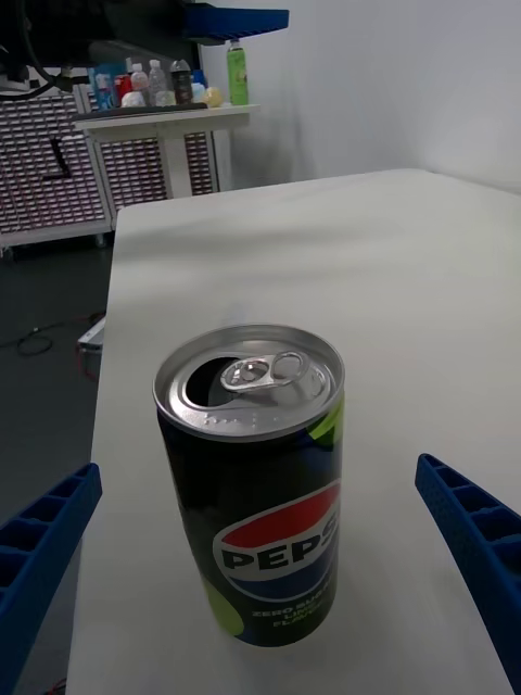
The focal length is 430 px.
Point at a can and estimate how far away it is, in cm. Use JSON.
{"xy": [254, 442], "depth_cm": 9.6}
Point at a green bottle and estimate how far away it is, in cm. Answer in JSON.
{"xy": [238, 76], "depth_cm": 142.6}
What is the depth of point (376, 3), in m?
0.894
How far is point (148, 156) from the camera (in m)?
3.150
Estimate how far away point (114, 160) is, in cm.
308.6
